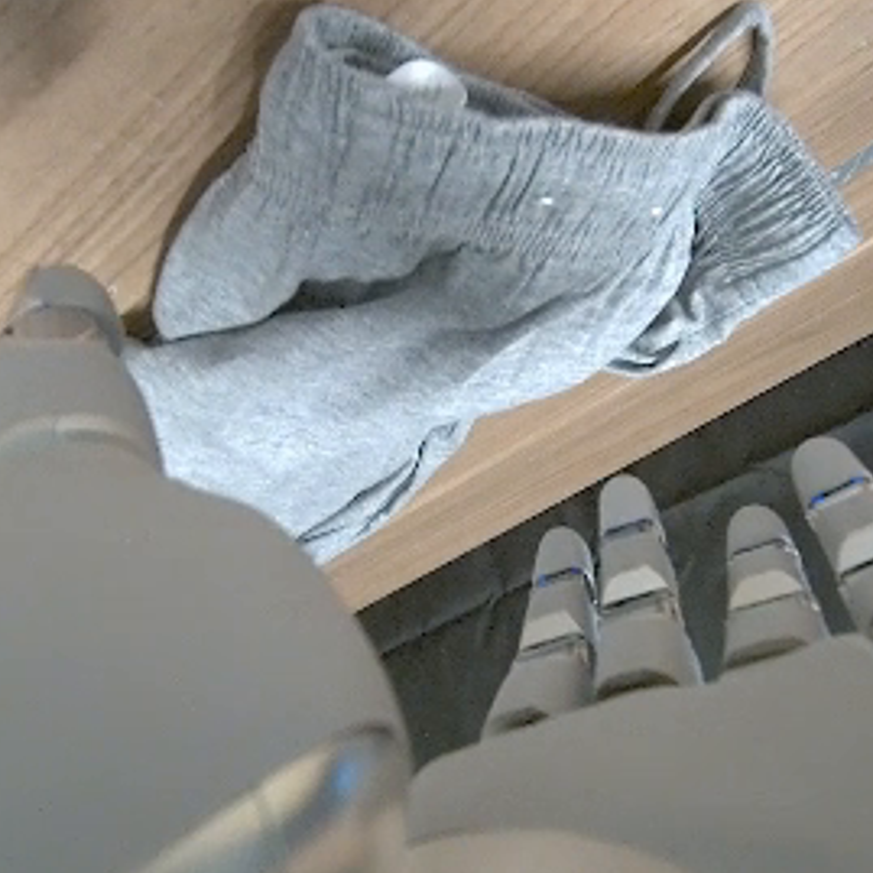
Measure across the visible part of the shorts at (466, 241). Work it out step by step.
Physical size ~ 13.2 cm
Edges: (338, 9), (549, 393)
Size in the image = sqrt((549 - 338)**2 + (393 - 9)**2) = 438 px
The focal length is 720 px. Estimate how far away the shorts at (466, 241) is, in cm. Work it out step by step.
Distance = focal length * physical size / size in the image = 720 * 13.2 / 438 = 21.7 cm
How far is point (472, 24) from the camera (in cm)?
20.0
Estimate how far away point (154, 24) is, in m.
0.170
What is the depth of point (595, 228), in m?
0.212
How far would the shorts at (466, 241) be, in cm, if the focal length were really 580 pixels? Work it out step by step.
Distance = focal length * physical size / size in the image = 580 * 13.2 / 438 = 17.5 cm
